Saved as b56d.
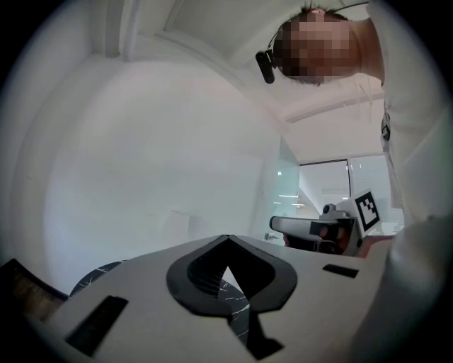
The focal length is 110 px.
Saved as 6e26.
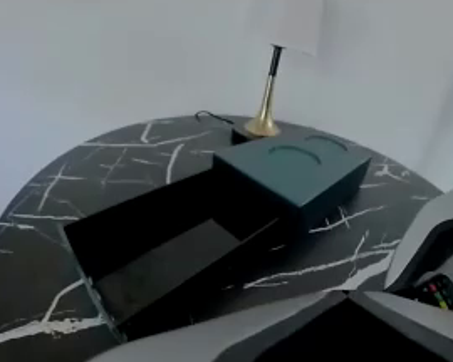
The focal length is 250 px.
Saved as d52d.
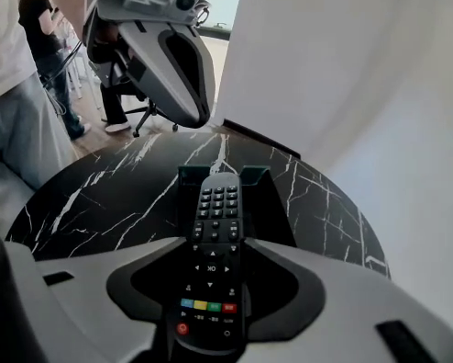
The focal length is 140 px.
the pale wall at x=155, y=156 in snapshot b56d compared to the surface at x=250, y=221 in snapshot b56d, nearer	The pale wall at x=155, y=156 in snapshot b56d.
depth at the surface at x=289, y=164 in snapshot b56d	1.418 m.
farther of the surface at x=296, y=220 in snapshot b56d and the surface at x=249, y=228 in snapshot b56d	The surface at x=249, y=228 in snapshot b56d.
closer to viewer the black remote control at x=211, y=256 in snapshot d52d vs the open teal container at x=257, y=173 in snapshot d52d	The black remote control.
